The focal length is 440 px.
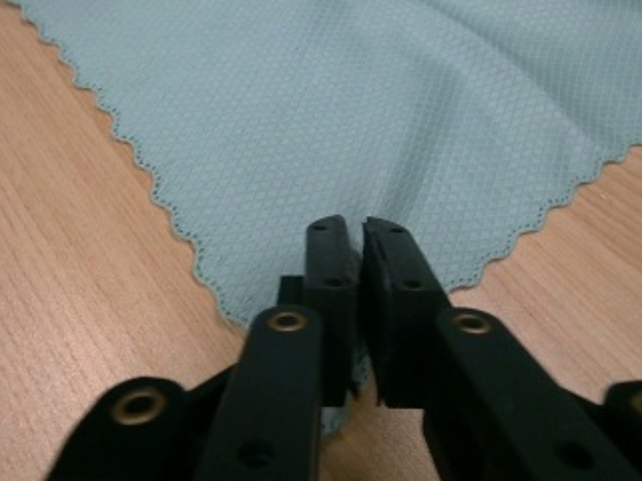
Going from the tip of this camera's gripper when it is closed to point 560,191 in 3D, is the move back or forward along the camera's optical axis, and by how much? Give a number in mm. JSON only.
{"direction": "forward", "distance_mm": 19}

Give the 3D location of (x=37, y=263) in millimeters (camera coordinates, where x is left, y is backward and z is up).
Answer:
(74, -113, -6)

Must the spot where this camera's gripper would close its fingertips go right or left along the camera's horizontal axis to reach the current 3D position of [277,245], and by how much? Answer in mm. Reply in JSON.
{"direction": "left", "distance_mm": 18}

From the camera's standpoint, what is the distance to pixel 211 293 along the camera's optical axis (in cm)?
11.1

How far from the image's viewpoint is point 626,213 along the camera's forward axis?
12.9cm

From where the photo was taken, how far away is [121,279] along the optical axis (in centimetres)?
11.2

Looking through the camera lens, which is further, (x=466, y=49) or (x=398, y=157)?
(x=466, y=49)

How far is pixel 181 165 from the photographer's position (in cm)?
13.0

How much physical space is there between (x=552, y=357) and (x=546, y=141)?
0.231 ft

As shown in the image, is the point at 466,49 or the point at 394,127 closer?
the point at 394,127

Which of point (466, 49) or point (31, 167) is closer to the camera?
point (31, 167)

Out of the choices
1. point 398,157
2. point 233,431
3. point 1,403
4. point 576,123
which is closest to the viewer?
point 233,431

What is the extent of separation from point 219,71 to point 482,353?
0.416ft

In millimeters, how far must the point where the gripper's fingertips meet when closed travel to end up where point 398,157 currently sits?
34

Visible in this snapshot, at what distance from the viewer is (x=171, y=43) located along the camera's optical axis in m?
0.16

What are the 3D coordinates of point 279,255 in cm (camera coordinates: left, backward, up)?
(1.0, -10.2, -0.4)

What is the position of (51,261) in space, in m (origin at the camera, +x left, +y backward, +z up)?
(0.071, -0.114, -0.006)

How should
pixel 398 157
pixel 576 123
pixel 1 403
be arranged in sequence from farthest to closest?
1. pixel 576 123
2. pixel 398 157
3. pixel 1 403

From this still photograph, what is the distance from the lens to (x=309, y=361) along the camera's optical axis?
6.0cm

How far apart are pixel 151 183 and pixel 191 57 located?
5.5cm

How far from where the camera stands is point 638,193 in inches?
5.21

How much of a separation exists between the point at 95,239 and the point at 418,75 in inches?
4.38

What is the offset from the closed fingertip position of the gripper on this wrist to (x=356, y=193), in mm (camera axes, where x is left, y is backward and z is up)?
(-1, -3, 19)

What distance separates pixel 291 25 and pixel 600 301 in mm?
135

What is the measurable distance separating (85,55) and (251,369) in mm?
144

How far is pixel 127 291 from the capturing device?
11.1 centimetres

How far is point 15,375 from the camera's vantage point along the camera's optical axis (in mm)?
100
